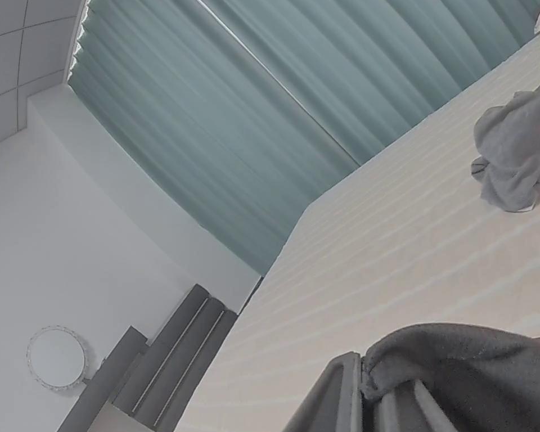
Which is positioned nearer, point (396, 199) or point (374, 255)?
point (374, 255)

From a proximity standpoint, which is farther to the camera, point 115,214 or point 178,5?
point 115,214

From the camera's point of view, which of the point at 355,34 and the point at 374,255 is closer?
the point at 374,255

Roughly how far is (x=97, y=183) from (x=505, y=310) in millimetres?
2965

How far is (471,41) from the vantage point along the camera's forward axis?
43.08 inches

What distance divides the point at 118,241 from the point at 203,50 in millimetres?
1791

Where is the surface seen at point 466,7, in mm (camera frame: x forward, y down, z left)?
(1014, -1063, -898)

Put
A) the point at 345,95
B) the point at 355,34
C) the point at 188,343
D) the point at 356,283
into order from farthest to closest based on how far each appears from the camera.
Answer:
the point at 188,343, the point at 345,95, the point at 355,34, the point at 356,283

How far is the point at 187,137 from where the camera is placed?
2.36 meters

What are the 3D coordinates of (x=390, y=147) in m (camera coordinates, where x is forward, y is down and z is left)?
(1.260, -0.324, -0.553)

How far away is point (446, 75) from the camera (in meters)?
1.25

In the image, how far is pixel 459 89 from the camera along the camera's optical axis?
1254mm

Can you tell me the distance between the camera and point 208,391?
89.2 cm

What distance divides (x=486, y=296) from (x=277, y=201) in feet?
6.73

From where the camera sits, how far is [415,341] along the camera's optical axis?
8.1 centimetres

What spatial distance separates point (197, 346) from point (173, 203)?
131.2 centimetres

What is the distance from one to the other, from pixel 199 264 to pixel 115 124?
1.52 m

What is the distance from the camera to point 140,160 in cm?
278.0

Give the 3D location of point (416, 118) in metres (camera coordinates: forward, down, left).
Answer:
(1.470, -0.566, -0.817)

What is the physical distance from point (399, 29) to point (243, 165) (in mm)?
1447

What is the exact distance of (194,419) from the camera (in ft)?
2.70

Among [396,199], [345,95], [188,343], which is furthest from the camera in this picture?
[188,343]

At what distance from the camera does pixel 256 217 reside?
2.55 metres
